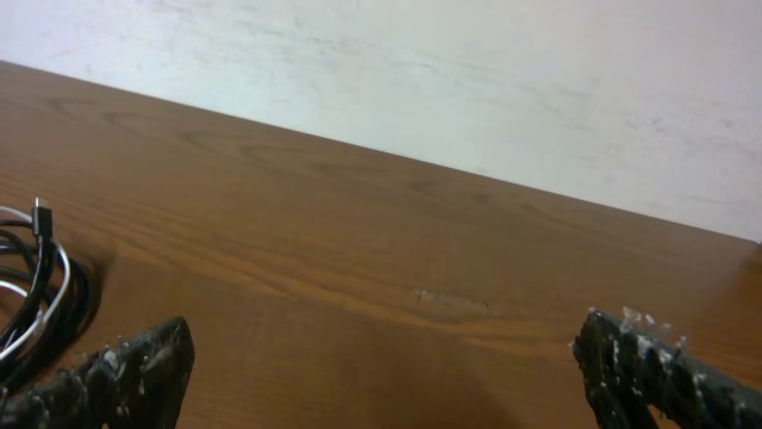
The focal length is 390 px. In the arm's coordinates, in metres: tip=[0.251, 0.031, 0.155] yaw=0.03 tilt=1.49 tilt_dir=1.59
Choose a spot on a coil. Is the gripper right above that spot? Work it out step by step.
Coil: pixel (36, 286)
Going straight down, the gripper lands: below the image
Error right in the image ≈ -0.196 m
Error up in the image ≈ 0.117 m
Image right, in the arm's axes = (cos(yaw), sin(yaw)) = (cos(0.03), sin(0.03)) = (1.000, 0.030)
Image up, in the arm's axes = (-sin(yaw), cos(yaw)) = (-0.030, 1.000)
Move = error right × image right + error up × image up = -0.196 × (1.000, 0.030) + 0.117 × (-0.030, 1.000) = (-0.200, 0.111) m
Target = tip + move = (0.251, 0.031) + (-0.200, 0.111) = (0.051, 0.142) m
Distance to move = √((-0.200)² + 0.111²) = 0.229 m
Lined up (within 0.02 m)? 0.229 ≥ 0.02, so no
